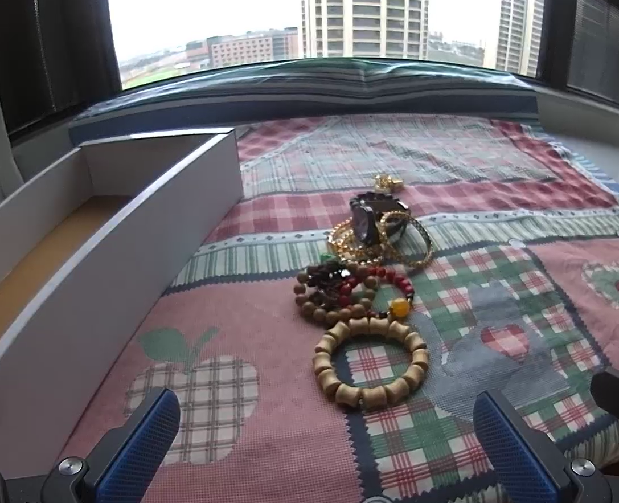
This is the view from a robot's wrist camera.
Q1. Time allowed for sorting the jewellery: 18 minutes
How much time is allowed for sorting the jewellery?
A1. 18 minutes

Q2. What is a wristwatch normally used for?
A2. It is worn on the wrist to tell the time.

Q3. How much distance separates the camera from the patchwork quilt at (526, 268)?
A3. Around 0.333 m.

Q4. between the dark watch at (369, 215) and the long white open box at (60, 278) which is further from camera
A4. The dark watch.

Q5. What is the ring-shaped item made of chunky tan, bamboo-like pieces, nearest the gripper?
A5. A beaded bracelet

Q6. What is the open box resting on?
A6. The patchwork cloth

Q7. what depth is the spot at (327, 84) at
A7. Around 0.727 m.

